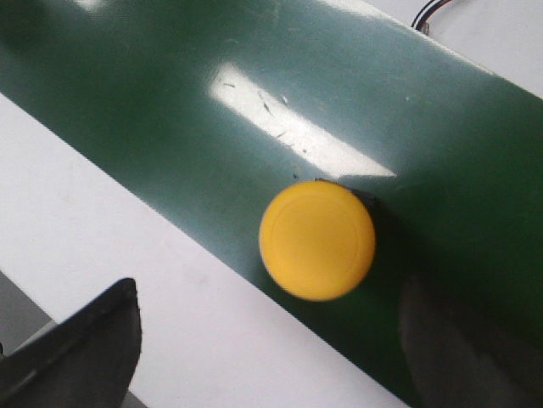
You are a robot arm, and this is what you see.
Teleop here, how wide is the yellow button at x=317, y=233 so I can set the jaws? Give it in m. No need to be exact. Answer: 0.04 m
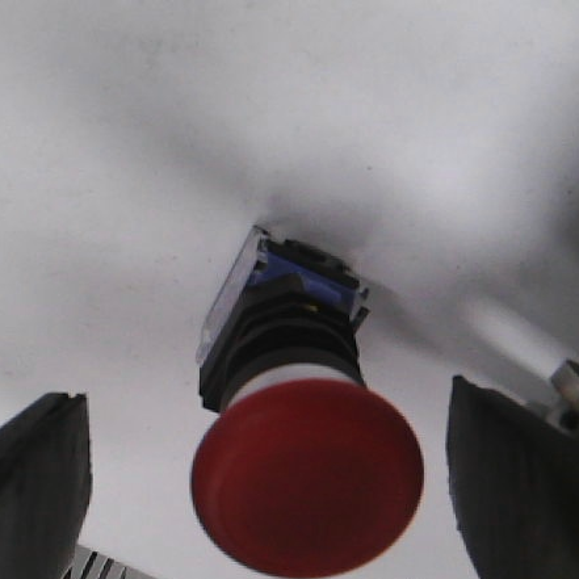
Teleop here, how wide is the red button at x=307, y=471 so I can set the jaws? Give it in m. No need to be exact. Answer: 0.04 m
